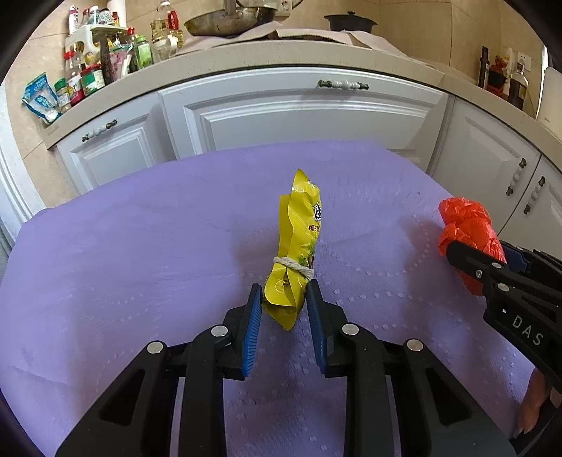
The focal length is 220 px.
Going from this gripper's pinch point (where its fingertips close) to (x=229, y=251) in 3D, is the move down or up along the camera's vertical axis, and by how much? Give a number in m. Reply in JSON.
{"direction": "up", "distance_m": 0.023}

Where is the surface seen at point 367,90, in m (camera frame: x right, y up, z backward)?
(0.195, 0.340, -0.391)

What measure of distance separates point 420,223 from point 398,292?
83 mm

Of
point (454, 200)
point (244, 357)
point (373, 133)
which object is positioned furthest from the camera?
point (373, 133)

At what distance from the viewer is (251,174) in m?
0.231

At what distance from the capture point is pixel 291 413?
86 mm

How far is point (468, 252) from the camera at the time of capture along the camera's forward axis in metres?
0.100

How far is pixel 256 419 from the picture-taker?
0.083m

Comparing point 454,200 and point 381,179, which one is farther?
point 381,179

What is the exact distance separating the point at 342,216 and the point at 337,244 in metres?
0.033

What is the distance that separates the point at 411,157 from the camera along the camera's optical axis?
568mm

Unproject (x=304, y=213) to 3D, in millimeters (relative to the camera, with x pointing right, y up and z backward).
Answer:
(12, 13, -125)

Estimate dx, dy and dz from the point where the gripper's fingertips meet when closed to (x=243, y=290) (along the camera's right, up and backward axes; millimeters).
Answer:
(-26, -2, -8)

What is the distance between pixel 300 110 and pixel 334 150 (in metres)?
0.215

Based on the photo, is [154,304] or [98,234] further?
[98,234]

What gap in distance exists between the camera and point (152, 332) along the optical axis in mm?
116

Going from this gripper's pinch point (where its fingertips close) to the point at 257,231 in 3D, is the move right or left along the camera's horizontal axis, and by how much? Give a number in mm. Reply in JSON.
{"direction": "left", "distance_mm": 21}

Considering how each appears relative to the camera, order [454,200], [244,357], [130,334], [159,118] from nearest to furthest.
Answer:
[244,357], [130,334], [454,200], [159,118]

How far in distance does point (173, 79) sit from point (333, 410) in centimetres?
55.1

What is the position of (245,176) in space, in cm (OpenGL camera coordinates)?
(-4.2, 6.6, -23.0)

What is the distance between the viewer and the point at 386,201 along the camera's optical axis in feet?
0.644

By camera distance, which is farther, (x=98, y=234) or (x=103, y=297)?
(x=98, y=234)

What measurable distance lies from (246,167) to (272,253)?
0.424 feet

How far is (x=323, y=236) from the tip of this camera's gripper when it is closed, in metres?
0.061

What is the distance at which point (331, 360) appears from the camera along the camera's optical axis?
0.066 meters

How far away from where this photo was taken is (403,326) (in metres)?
0.115

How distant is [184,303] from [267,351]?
6.5 centimetres
